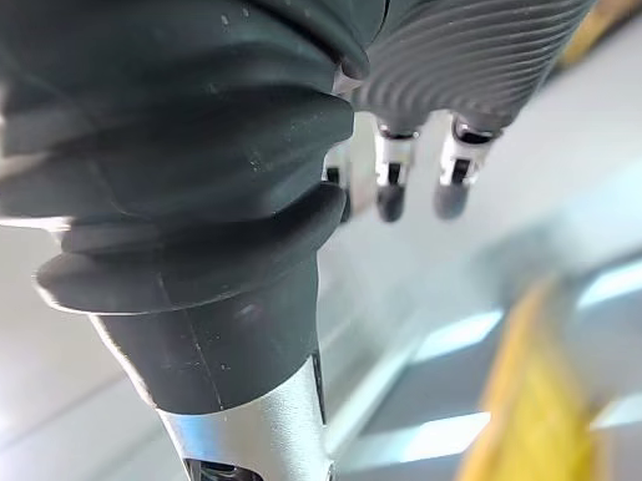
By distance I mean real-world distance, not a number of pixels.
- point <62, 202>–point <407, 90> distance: 7.6 cm.
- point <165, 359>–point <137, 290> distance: 2.2 cm.
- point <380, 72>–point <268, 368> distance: 7.3 cm.
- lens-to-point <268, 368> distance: 8.4 cm.
